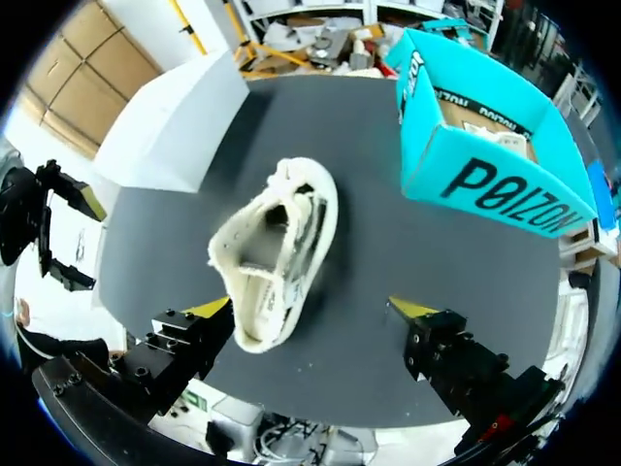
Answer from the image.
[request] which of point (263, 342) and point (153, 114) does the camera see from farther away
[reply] Point (153, 114) is the more distant one.
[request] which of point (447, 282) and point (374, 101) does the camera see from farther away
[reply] Point (374, 101) is the more distant one.
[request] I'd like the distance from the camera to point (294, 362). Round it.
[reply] Its depth is about 24 centimeters.
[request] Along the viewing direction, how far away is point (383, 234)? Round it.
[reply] 27 centimeters, roughly.
